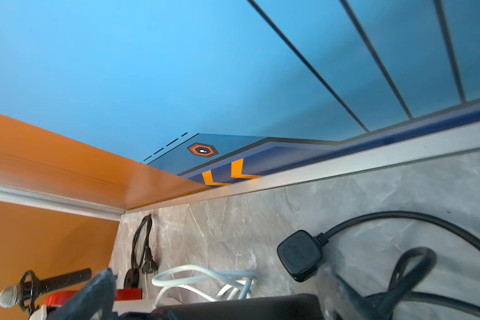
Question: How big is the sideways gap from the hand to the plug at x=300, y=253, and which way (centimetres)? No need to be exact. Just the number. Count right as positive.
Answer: 9

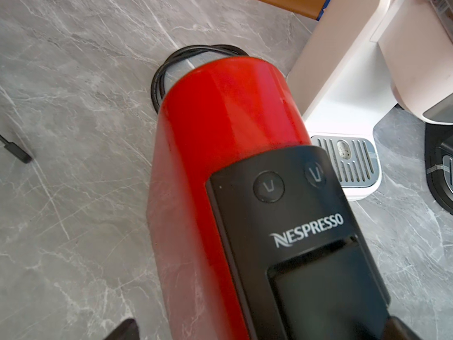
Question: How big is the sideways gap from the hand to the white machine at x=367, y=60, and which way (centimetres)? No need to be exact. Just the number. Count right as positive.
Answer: 11

